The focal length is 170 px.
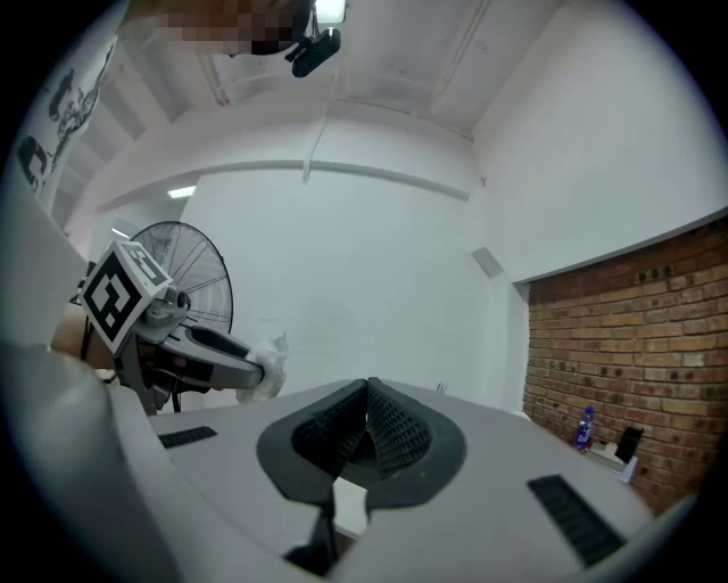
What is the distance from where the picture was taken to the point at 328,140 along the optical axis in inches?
47.86

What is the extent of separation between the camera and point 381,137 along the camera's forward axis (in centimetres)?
128.0

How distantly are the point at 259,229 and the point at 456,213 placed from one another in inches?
60.98

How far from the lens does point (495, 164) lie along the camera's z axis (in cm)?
114.1

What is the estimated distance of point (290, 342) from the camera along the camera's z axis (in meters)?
0.99

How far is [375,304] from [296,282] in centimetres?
52.7

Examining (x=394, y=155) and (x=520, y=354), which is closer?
(x=520, y=354)

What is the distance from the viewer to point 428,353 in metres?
1.06

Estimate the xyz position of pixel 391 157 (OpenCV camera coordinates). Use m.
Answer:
(0.226, -1.139, 1.240)

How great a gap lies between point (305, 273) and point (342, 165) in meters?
0.93

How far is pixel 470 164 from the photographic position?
135.2 centimetres

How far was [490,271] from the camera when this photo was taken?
3.791ft

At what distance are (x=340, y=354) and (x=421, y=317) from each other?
0.57 meters

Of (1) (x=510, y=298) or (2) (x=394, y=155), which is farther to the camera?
(2) (x=394, y=155)

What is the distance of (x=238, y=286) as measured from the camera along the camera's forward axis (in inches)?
39.75

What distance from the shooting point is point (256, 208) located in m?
1.11

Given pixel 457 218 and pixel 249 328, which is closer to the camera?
pixel 249 328

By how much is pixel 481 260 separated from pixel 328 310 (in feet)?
3.89

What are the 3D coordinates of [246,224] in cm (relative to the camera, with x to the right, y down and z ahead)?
(-88.5, -49.5, 108.3)

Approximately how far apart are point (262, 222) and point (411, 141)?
1.53 meters

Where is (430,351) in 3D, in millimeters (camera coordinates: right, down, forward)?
(430, 394, 1060)
